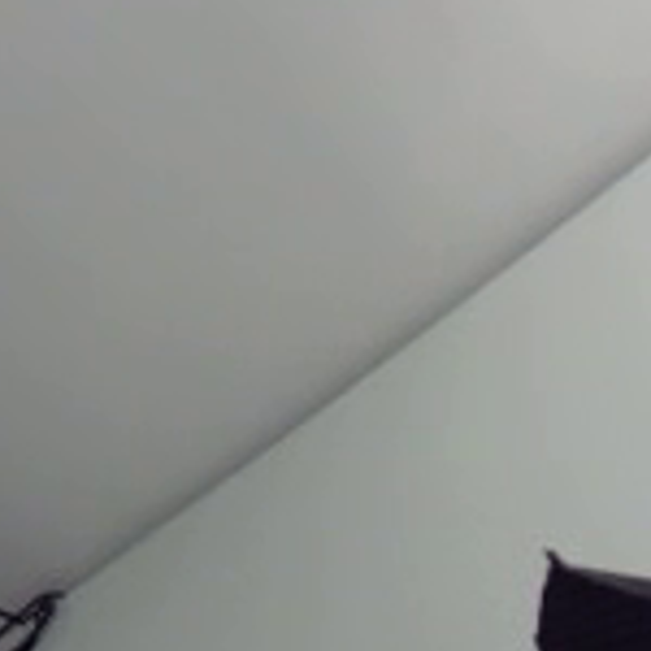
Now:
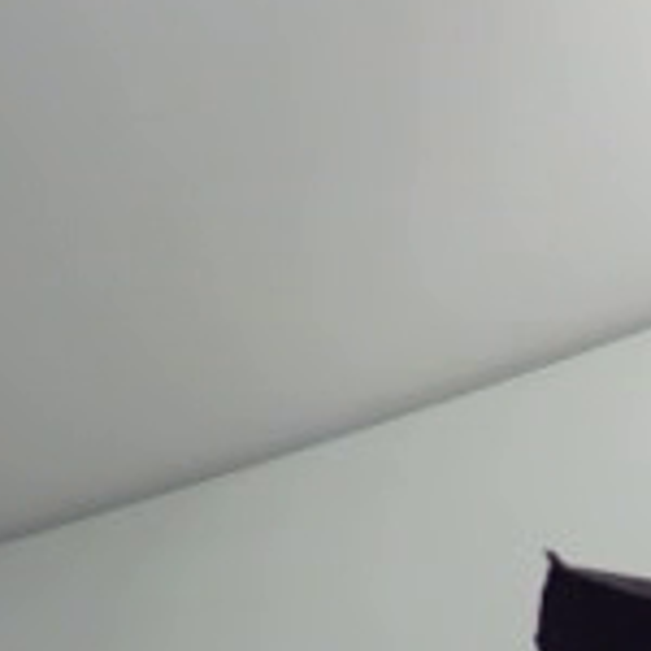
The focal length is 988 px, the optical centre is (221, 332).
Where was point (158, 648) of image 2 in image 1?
[339, 576]
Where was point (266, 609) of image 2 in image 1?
[428, 506]
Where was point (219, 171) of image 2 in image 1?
[246, 101]
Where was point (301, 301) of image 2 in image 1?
[368, 195]
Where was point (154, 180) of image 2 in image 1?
[188, 131]
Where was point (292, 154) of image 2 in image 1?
[309, 59]
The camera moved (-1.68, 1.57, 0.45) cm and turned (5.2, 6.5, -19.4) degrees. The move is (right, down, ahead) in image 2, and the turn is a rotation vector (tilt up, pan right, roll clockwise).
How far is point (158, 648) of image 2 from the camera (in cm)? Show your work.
Same point in image 1: (339, 576)
Lens distortion: too large to triangulate
Depth: about 53.2 cm
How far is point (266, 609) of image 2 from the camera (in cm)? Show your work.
Same point in image 1: (428, 506)
Lens distortion: too large to triangulate
Depth: about 53.9 cm
